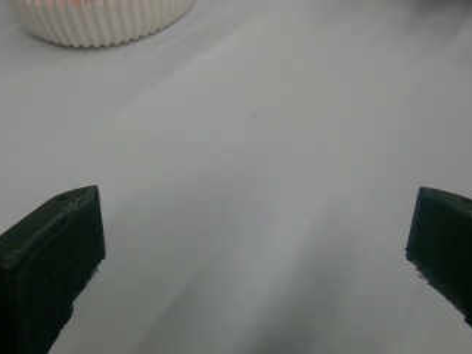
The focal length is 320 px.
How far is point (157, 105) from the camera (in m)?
0.199
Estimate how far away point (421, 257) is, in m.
0.087
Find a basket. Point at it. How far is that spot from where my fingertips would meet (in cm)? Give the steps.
Where the fingertips would meet: at (254, 198), depth ≈ 11.4 cm
Basket: at (102, 18), depth ≈ 20.9 cm
Ahead = object depth - fingertip depth = 20.9 - 11.4 = 9.5 cm
Right of the fingertips ≈ -9.2 cm
Down from the fingertips ≈ -11.2 cm
Total distance = √(ahead² + right² + down²) = √(9.5² + (-9.2)² + (-11.2)²) = 17.3 cm
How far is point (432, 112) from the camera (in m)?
0.205
